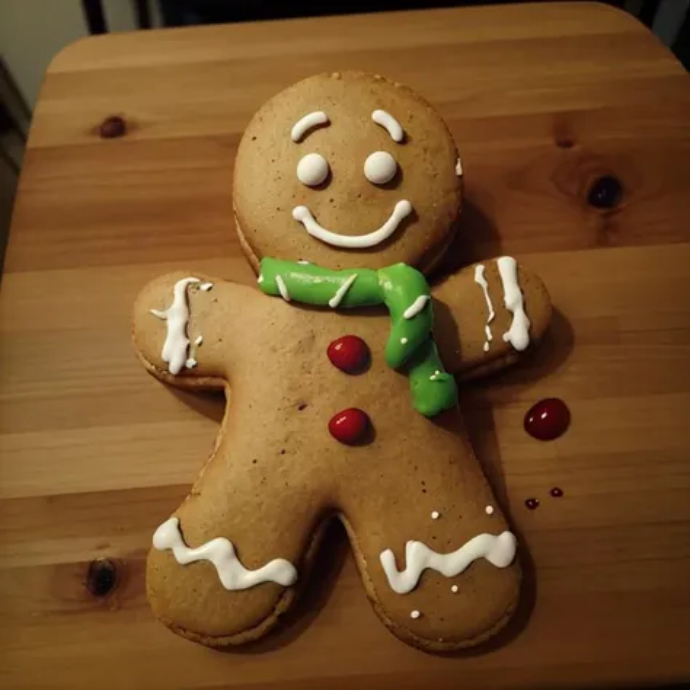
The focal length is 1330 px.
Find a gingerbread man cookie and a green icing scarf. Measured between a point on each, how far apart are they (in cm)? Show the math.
Gingerbread man cookie: at (339, 379), depth: about 33.8 cm
Green icing scarf: at (373, 293), depth: about 33.7 cm
Difference in the image plane: about 2.3 cm
Depth difference = 33.8 - 33.7 = 0.1 cm
Straight-line distance = sqrt(difference in the image plane^2 + depth difference^2) = sqrt(2.3^2 + 0.1^2) = 2.3 cm
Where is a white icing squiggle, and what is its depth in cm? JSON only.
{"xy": [223, 559], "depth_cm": 32.8}
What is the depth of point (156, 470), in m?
0.356
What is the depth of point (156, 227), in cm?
39.0
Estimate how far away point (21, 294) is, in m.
0.380
